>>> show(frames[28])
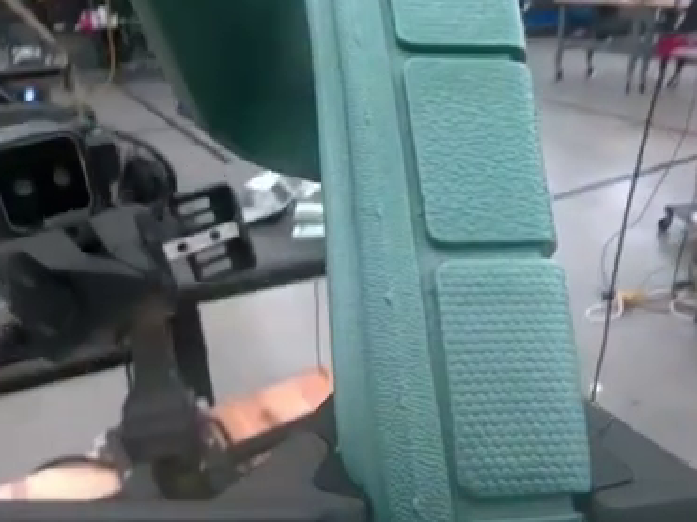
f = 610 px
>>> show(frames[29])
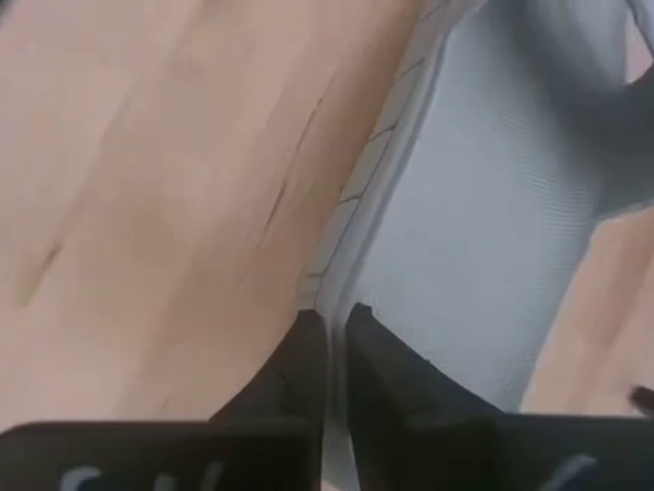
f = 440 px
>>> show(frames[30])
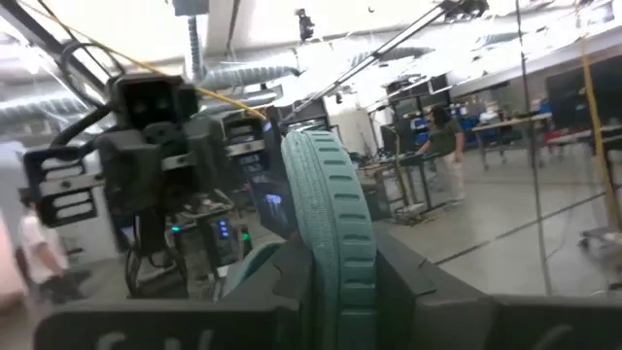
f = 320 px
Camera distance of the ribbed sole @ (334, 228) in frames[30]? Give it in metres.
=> 0.08
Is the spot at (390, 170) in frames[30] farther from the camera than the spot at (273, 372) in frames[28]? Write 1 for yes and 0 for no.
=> 1
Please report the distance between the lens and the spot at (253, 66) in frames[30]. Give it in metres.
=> 4.65
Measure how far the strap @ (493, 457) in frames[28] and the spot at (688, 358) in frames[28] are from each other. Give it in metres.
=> 2.65
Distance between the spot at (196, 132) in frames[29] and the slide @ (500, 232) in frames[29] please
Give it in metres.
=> 0.12
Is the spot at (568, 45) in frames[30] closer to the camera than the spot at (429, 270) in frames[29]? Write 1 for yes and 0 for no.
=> 0
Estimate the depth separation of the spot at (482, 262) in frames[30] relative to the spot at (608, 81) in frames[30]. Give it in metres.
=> 0.87
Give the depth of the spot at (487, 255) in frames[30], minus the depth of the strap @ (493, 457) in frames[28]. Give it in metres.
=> 2.98
